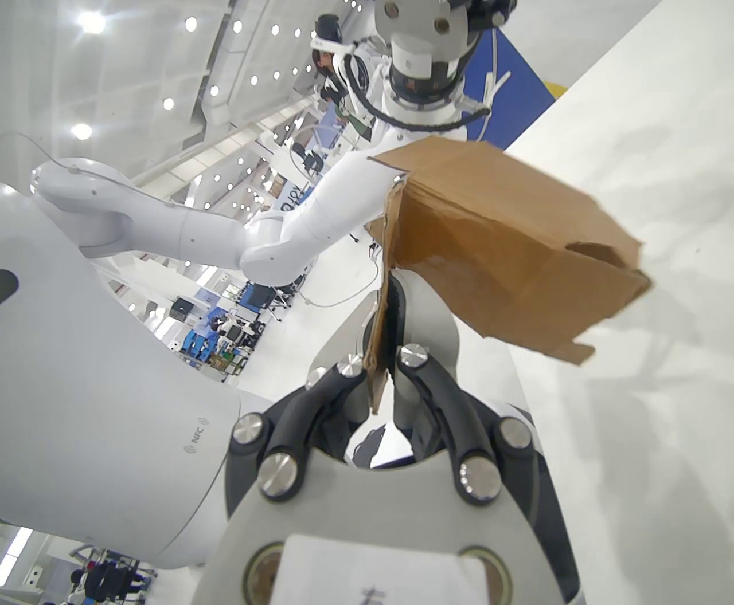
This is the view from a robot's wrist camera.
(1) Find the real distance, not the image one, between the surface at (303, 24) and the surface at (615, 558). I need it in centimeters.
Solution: 797.5 cm.
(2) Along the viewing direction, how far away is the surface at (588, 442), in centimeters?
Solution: 22.4 cm.
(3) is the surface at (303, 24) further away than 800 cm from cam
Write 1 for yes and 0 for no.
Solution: 0
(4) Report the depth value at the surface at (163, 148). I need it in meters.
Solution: 4.790 m.
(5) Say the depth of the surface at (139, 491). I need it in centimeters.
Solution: 24.7 cm.
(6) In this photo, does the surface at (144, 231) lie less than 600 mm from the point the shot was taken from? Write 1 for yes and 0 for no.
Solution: 1
